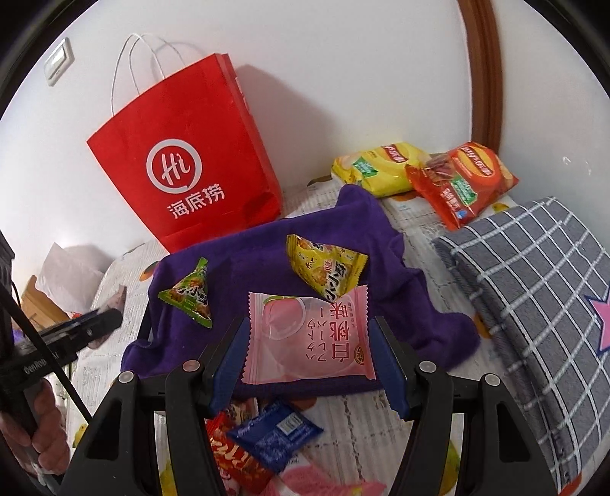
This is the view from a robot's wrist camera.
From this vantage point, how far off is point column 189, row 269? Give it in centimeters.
About 32.4 cm
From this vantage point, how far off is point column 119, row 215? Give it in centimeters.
About 40.6 cm
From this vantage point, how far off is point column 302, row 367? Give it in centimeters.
About 11.3 cm
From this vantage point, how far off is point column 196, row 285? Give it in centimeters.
About 26.1 cm
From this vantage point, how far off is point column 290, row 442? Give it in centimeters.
About 14.3 cm
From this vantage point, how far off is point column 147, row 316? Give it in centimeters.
About 26.1 cm
